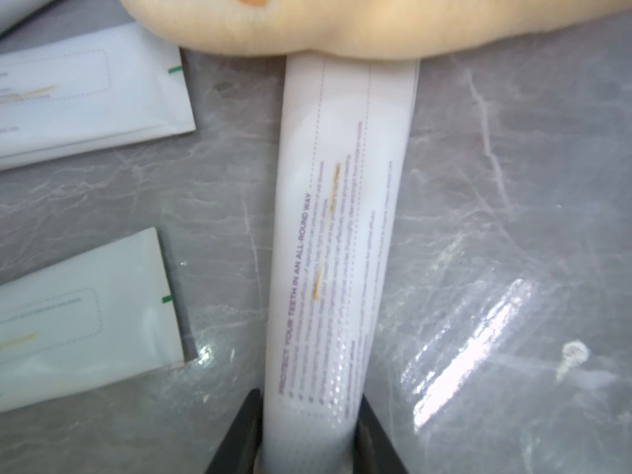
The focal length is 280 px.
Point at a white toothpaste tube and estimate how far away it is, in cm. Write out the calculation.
Location: (94, 90)
Opposite edges: (33, 48), (55, 157)
Size in the image = √((55 − 33)² + (157 − 48)²) = 111 px
Physical size ≈ 4.1 cm
Depth = focal length × physical size ÷ size in the image = 280 × 4.1 ÷ 111 = 10.3 cm
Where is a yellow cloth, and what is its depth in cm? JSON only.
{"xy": [352, 28], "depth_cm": 7.8}
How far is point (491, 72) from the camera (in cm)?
10.4
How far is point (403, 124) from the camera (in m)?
0.091
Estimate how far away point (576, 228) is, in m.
0.097
